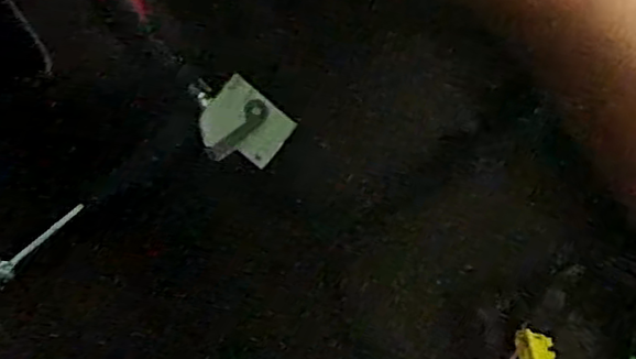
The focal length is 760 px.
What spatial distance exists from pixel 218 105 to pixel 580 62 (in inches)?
10.68

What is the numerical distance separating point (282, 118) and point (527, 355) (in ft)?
0.601

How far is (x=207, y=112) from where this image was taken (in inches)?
16.75

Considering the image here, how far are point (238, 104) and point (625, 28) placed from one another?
27.7 centimetres

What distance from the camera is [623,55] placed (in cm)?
17.9

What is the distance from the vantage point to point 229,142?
16.88 inches

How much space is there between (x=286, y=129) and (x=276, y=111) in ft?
0.040

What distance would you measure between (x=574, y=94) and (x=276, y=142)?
0.878ft

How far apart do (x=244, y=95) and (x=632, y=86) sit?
0.907 feet

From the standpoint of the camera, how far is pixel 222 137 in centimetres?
43.0

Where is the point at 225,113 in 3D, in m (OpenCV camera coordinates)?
(-0.053, -0.037, 0.428)

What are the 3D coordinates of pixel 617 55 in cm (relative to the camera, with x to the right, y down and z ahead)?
(7.1, -2.9, 17.9)

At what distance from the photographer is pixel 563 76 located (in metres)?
0.186

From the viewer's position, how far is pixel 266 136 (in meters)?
0.434

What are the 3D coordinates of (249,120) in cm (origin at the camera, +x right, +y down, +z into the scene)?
(-3.9, -3.4, 43.2)

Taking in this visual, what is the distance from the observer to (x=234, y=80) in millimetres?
426

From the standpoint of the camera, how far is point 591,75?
0.182 m

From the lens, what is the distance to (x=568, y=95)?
0.186 metres
